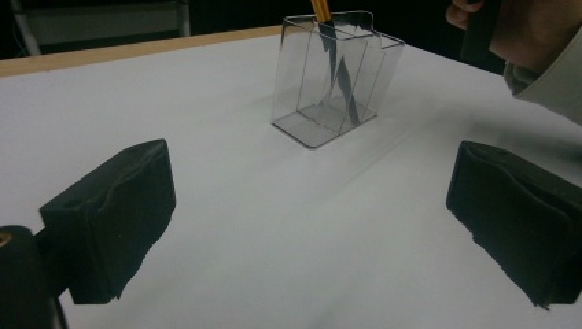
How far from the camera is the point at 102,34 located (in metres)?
1.514

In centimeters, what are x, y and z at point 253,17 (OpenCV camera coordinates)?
(-25.9, -100.8, 202.4)

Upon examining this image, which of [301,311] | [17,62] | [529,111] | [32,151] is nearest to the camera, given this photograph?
[301,311]

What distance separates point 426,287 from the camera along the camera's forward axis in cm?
18.6

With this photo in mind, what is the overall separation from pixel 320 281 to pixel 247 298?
44mm

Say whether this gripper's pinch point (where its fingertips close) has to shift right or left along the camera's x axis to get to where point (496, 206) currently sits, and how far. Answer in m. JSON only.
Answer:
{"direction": "right", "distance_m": 0.047}

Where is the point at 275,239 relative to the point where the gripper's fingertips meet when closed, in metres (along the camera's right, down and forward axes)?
(-0.015, 0.054, 0.090)

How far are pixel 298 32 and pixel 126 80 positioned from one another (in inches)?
8.45

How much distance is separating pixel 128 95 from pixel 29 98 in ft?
0.274

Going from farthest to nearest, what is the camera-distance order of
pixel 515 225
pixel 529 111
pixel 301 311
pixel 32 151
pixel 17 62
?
pixel 529 111
pixel 17 62
pixel 32 151
pixel 301 311
pixel 515 225

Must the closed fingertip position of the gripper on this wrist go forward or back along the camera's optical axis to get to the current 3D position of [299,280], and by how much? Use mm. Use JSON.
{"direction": "forward", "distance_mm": 69}

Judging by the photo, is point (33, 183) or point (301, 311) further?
point (33, 183)

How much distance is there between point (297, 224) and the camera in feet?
0.691

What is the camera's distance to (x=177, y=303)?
156 mm

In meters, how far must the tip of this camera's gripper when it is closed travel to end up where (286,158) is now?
0.160

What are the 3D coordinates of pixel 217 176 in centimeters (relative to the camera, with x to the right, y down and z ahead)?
(-5.8, 0.9, 23.7)

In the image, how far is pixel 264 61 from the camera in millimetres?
440

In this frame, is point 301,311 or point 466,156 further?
point 301,311

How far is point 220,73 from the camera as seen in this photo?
384mm

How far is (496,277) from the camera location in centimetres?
19.9

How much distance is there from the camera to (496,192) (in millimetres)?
74

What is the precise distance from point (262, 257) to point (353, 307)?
0.061m

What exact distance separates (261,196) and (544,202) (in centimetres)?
18.1

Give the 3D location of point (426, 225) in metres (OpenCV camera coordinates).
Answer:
(0.103, 0.047, 0.228)

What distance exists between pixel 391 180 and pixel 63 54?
1.490ft

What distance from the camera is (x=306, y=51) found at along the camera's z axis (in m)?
0.241

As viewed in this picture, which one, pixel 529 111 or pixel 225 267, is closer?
pixel 225 267
